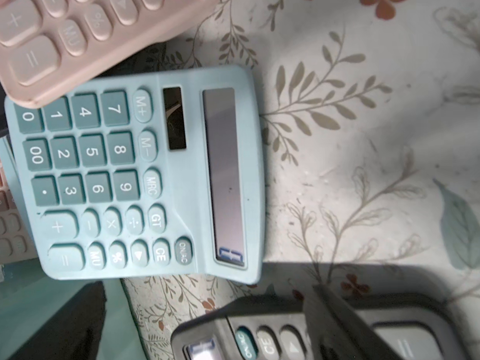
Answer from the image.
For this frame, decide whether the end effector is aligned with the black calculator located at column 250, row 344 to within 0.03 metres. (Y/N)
N.
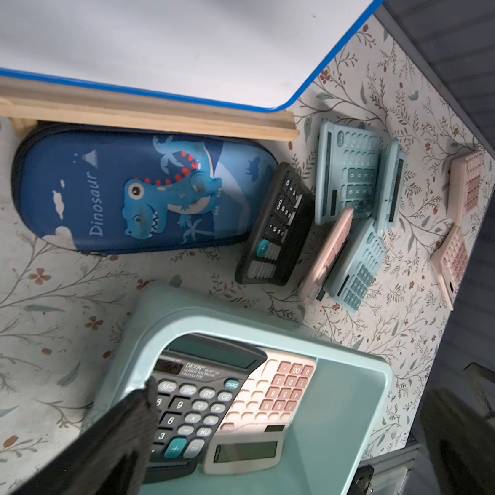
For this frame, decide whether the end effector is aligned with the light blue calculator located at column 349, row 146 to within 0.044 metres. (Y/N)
N.
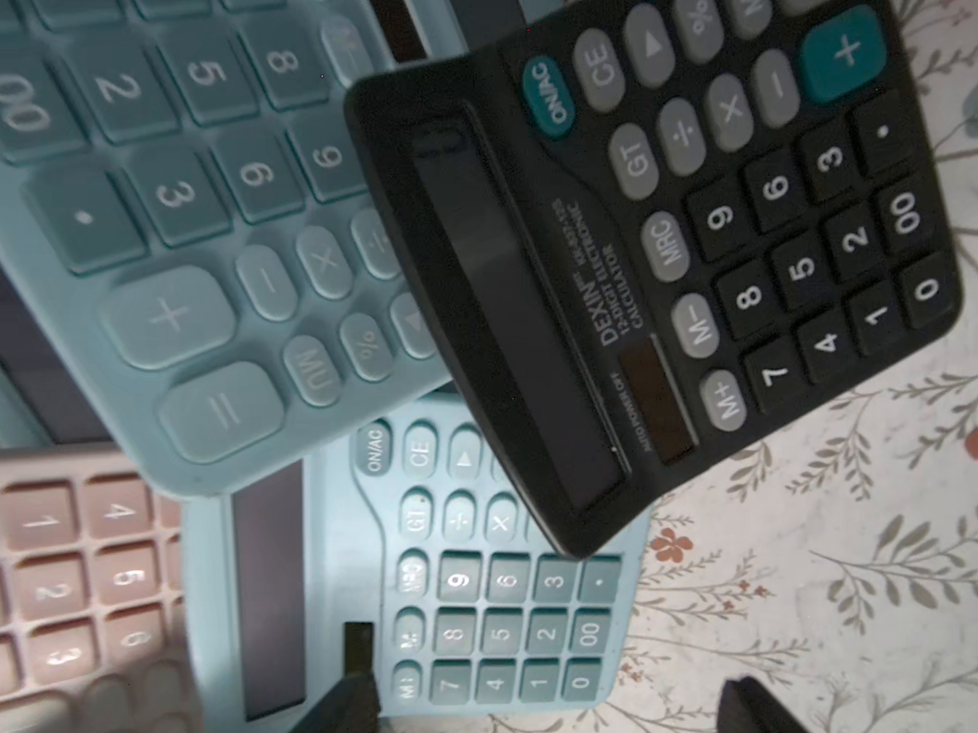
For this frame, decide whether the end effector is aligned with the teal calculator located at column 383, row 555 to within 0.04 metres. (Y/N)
N.
